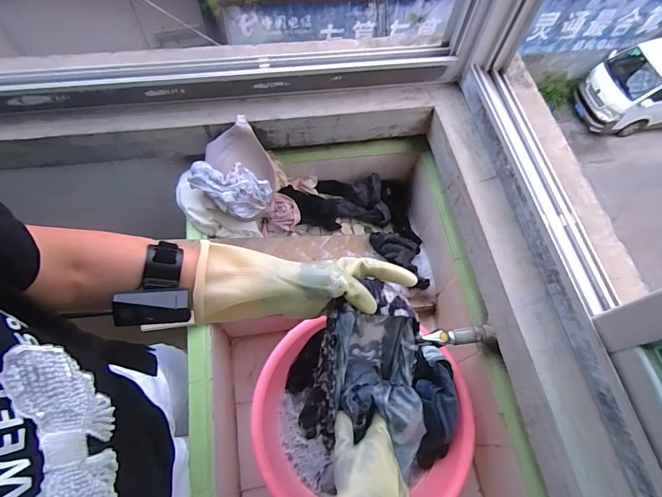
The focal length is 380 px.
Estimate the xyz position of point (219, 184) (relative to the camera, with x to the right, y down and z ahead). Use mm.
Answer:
(-207, -118, 710)

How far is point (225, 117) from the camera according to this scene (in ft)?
2.43

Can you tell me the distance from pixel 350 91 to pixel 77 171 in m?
0.58

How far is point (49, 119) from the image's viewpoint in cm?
72.3

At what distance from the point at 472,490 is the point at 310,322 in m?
0.48

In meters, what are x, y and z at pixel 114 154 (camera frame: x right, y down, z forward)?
(-0.433, -0.187, 0.769)

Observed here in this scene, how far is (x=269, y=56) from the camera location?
30.49 inches

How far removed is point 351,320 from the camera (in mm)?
466

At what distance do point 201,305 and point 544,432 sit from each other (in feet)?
1.65

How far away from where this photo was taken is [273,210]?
78.5 cm

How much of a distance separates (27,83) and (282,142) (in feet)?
1.56

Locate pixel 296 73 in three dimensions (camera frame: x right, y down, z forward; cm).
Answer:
(-6.7, -33.6, 73.6)

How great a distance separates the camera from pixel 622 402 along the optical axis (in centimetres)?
49.7

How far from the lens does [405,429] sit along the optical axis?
0.53 metres

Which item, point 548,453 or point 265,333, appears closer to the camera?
point 548,453

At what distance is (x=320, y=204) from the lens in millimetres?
849

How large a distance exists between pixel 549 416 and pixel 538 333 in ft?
0.38

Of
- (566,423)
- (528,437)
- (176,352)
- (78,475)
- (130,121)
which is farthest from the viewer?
(176,352)

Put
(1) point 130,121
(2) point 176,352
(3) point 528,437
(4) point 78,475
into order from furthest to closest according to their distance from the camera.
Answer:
(2) point 176,352 → (1) point 130,121 → (3) point 528,437 → (4) point 78,475

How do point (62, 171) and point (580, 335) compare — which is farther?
point (62, 171)

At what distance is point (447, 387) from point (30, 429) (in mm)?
605

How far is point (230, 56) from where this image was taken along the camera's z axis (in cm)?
79.8

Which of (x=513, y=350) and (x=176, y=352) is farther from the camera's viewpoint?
(x=176, y=352)
